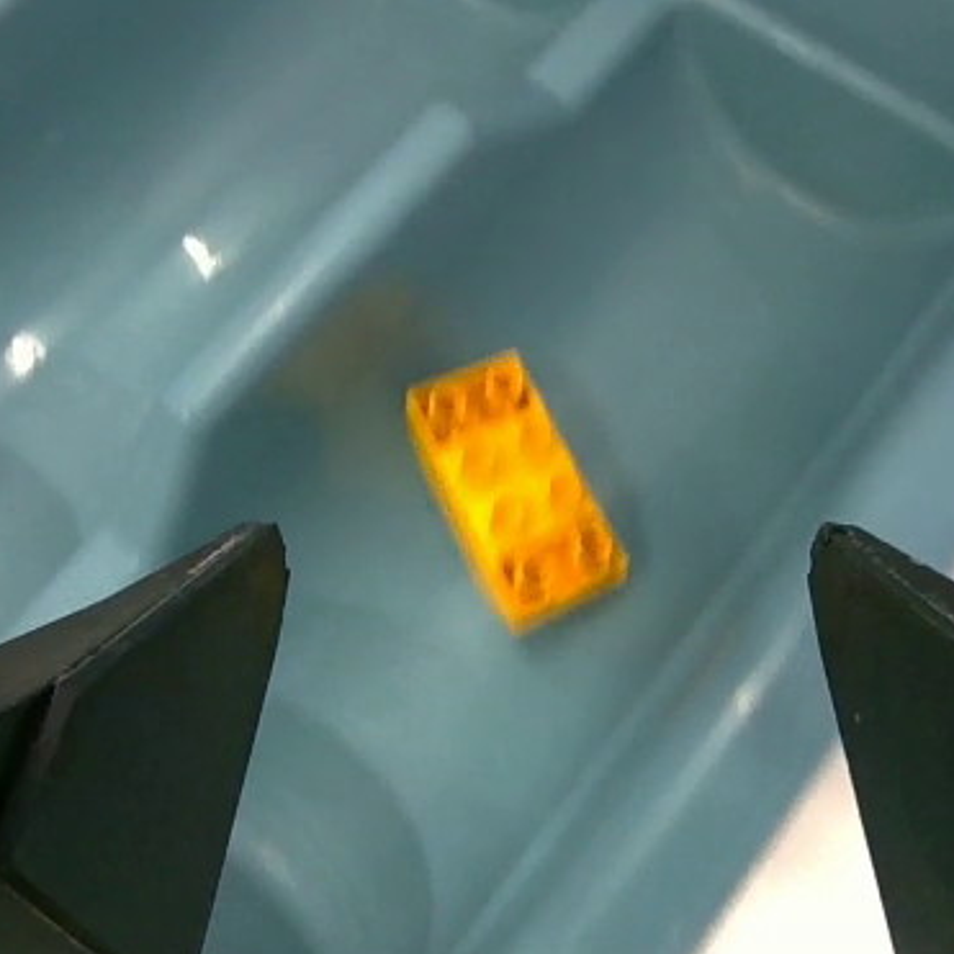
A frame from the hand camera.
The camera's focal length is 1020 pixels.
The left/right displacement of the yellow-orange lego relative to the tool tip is 3 mm left.
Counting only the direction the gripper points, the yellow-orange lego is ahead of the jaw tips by 56 mm.
